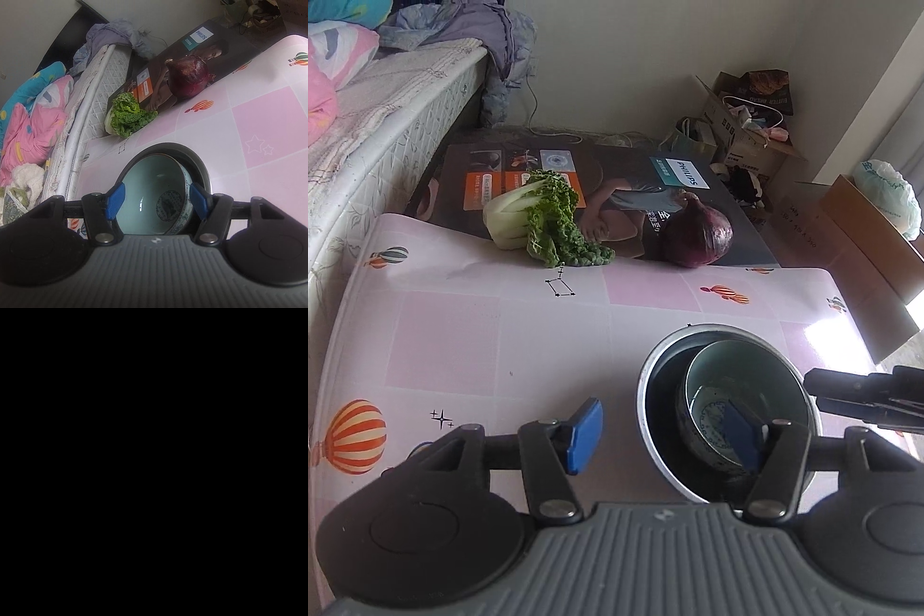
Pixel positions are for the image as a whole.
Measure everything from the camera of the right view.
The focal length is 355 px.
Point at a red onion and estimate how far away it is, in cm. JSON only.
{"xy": [698, 236], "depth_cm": 44.9}
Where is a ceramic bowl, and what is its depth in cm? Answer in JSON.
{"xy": [745, 373], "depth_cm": 30.5}
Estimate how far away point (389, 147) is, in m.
0.426
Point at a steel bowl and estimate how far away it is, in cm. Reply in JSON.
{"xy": [647, 379], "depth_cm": 26.0}
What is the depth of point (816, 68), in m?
1.151
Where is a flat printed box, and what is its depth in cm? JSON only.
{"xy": [612, 174], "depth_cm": 58.7}
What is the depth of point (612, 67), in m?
1.258
